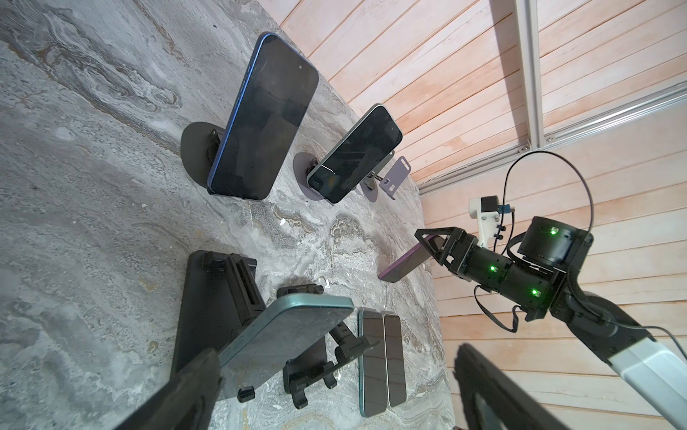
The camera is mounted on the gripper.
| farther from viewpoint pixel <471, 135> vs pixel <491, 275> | pixel <471, 135> |
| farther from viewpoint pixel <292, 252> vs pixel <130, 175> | pixel <292, 252> |
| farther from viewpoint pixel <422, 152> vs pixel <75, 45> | pixel <422, 152> |
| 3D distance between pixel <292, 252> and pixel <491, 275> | 31.0 cm |
